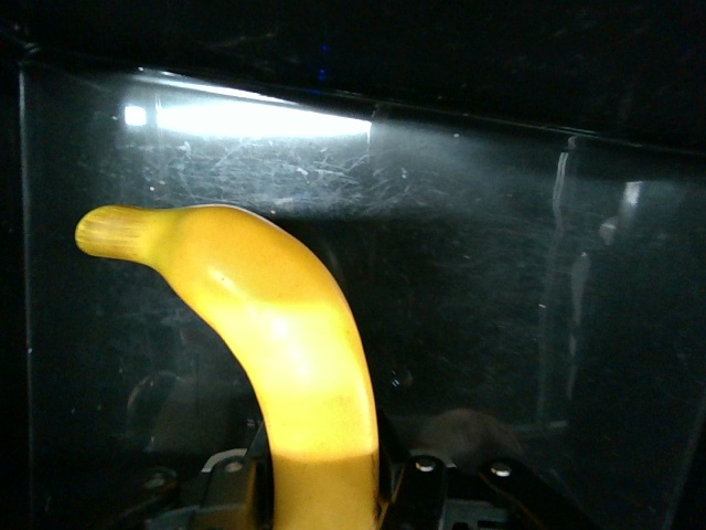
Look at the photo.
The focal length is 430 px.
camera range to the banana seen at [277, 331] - 11.0 cm
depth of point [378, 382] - 18.6 cm
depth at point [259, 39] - 12.4 cm
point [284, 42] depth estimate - 12.4 cm
